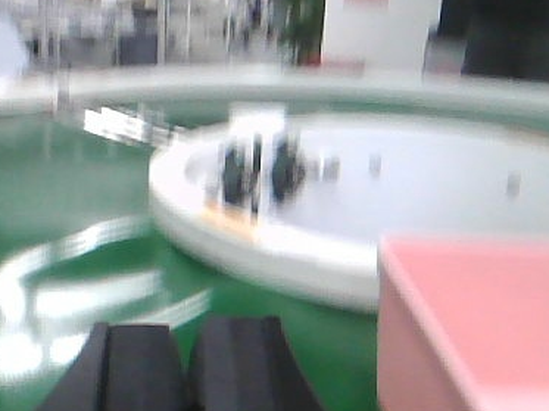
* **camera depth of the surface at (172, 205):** 710 mm
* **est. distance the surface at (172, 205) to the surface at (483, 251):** 329 mm
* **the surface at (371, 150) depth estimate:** 1156 mm
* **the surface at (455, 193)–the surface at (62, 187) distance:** 600 mm
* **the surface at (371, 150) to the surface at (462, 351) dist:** 691 mm
